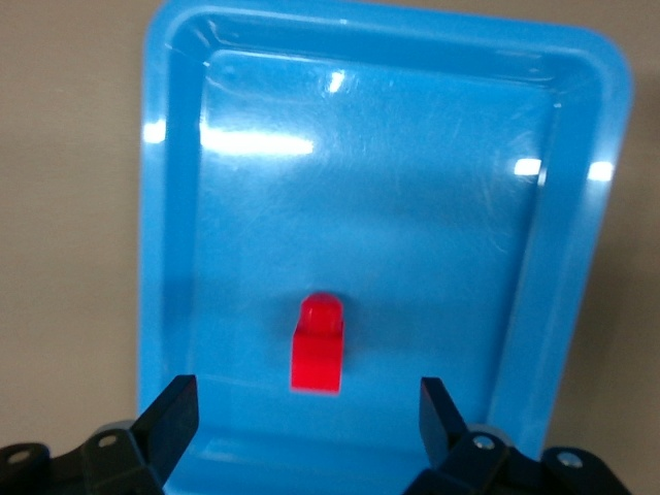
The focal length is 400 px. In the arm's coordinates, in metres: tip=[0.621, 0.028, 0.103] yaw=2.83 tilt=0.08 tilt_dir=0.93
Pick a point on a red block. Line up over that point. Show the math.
Red block: pixel (319, 342)
Where the gripper would land: (319, 333)
Gap right in the image: about 0.000 m
Gap up in the image: about -0.004 m
Image right, in the arm's axes = (cos(yaw), sin(yaw)) = (cos(2.83), sin(2.83)) = (-0.952, 0.307)
Image up, in the arm's axes = (-sin(yaw), cos(yaw)) = (-0.307, -0.952)
Move = gap right * image right + gap up * image up = 0.000 * (-0.952, 0.307) + (-0.004) * (-0.307, -0.952) = (0.001, 0.004) m
Target = tip + move = (0.621, 0.028) + (0.001, 0.004) = (0.622, 0.032) m
Distance to move = sqrt(0.001^2 + 0.004^2) = 0.004 m
Already lined up (within 0.02 m)? 0.004 < 0.02, so yes
